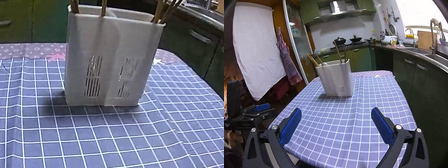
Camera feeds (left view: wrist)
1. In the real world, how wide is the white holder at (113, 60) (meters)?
That'd be about 0.139 meters.
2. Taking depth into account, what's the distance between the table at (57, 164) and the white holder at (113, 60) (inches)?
My estimate is 6.9 inches.
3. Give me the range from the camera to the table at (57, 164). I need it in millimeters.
Around 290 millimeters.
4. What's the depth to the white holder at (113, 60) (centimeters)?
It's 34.4 centimeters away.
